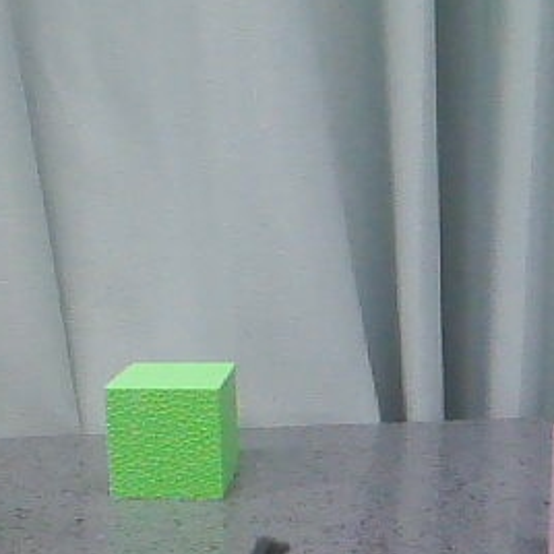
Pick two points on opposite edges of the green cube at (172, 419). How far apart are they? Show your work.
True size ≈ 7.4 cm
Endpoints: (172, 364), (172, 499)
Size in pixels = 499 − 364 = 135 px
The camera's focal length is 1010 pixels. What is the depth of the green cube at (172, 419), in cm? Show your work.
Depth = focal length × true size ÷ size in pixels = 1010 × 7.4 ÷ 135 = 55.4 cm
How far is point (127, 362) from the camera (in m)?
0.66
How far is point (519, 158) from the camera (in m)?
0.64
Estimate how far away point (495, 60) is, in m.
0.64
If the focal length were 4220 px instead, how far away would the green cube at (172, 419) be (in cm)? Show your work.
Depth = focal length × true size ÷ size in pixels = 4220 × 7.4 ÷ 135 = 231.3 cm
